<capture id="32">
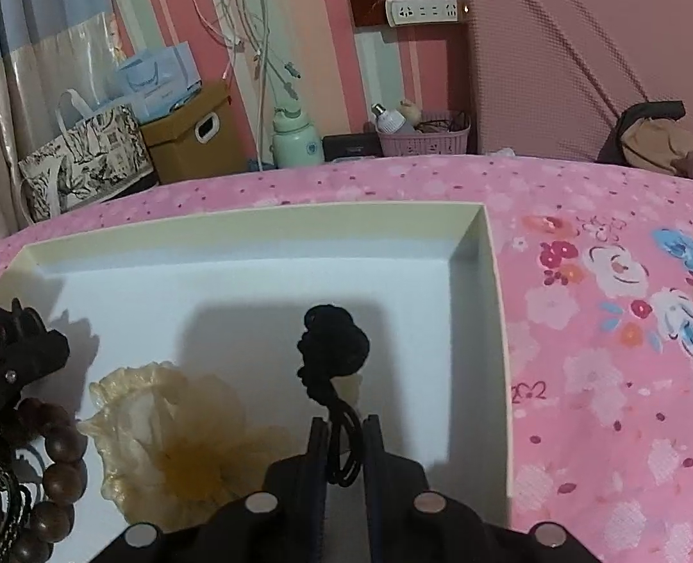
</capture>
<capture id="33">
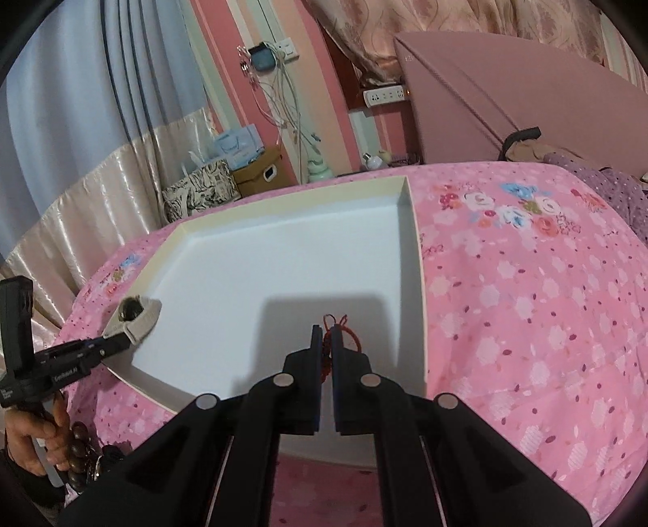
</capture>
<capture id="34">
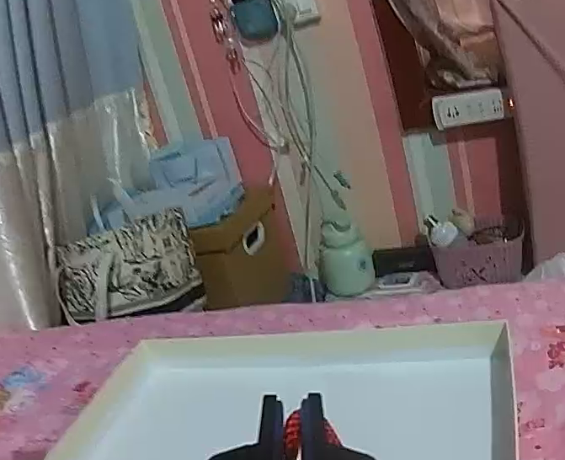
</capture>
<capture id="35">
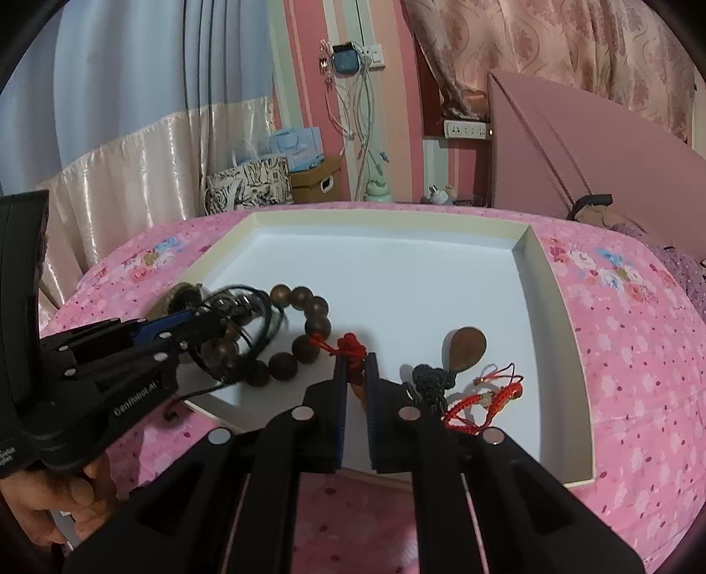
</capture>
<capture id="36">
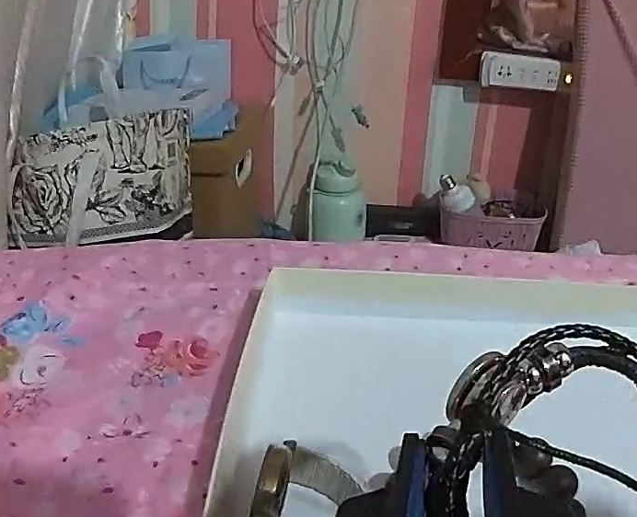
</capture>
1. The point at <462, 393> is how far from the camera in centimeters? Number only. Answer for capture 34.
34.4
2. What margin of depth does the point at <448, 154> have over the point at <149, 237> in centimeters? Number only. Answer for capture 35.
40.5
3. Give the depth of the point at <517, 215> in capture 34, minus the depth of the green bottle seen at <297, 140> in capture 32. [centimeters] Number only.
18.8
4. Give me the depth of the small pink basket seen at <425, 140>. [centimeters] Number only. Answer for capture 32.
78.2
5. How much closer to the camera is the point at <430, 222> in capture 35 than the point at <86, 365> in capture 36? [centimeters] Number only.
5.6
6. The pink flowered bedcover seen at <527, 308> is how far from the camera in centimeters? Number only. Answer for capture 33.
12.0
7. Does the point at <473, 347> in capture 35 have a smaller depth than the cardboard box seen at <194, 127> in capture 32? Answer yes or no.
yes
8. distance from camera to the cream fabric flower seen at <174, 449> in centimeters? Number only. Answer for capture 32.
11.4
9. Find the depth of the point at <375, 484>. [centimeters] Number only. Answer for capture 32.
8.3
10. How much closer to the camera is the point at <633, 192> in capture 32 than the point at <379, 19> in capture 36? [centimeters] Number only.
73.5
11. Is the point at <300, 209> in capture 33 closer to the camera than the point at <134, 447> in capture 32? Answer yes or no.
no
